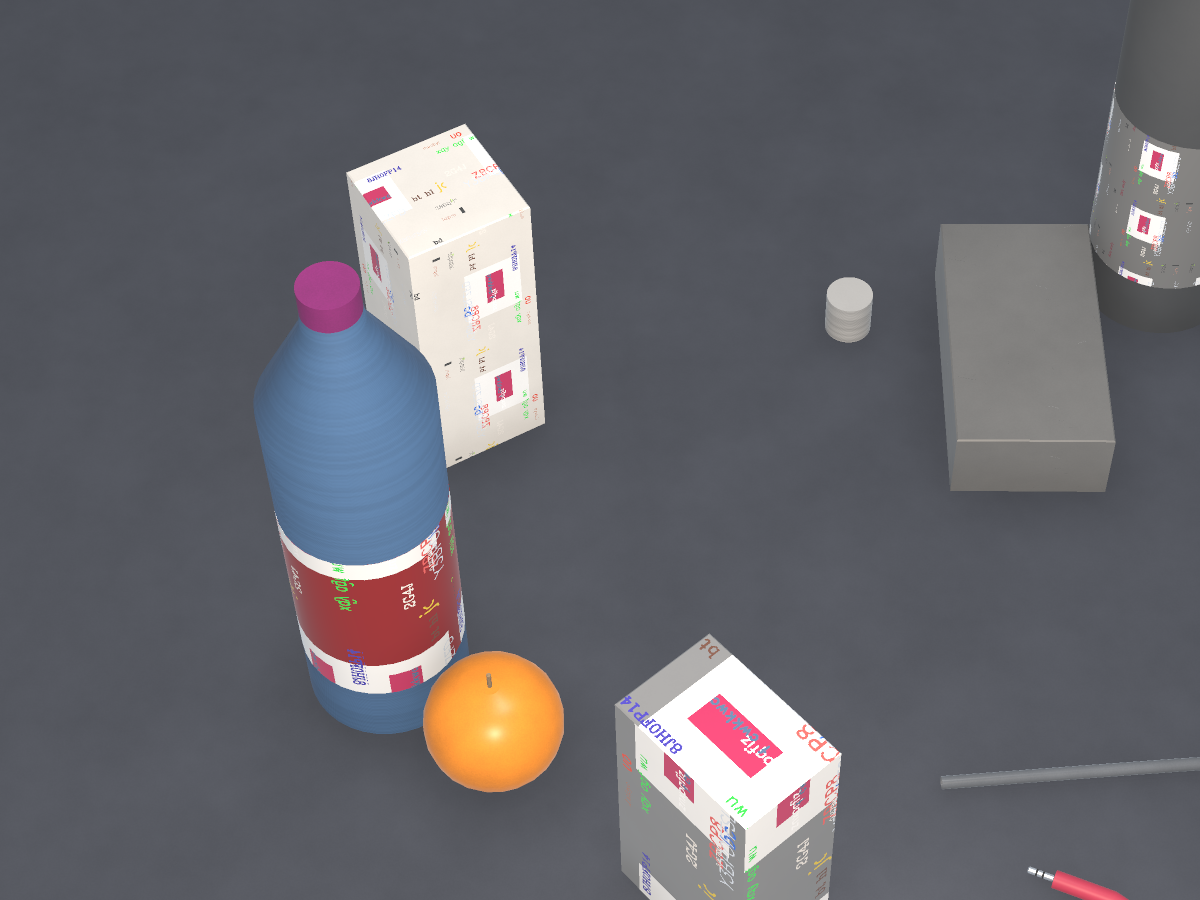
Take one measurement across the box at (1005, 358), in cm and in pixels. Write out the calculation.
Actual size ≈ 9.4 cm
Endpoints: (941, 363), (1104, 352)
Size in pixels = √((1104 − 941)² + (363 − 352)²) = 163 px
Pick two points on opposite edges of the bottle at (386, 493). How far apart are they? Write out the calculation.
Actual size ≈ 8.6 cm
Endpoints: (274, 508), (448, 486)
Size in pixels = √((448 − 274)² + (508 − 486)²) = 175 px
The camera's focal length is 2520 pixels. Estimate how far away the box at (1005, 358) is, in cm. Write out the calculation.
Distance = focal length × actual size / size in pixels = 2520 × 9.4 / 163 = 145.3 cm
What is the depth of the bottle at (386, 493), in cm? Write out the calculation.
Distance = focal length × actual size / size in pixels = 2520 × 8.6 / 175 = 123.8 cm
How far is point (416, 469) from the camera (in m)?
1.204
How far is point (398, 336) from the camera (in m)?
1.196
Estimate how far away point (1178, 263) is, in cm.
147.3
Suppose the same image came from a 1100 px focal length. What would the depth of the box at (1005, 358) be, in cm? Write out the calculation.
Distance = focal length × actual size / size in pixels = 1100 × 9.4 / 163 = 63.4 cm
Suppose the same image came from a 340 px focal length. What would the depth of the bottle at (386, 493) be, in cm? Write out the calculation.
Distance = focal length × actual size / size in pixels = 340 × 8.6 / 175 = 16.7 cm
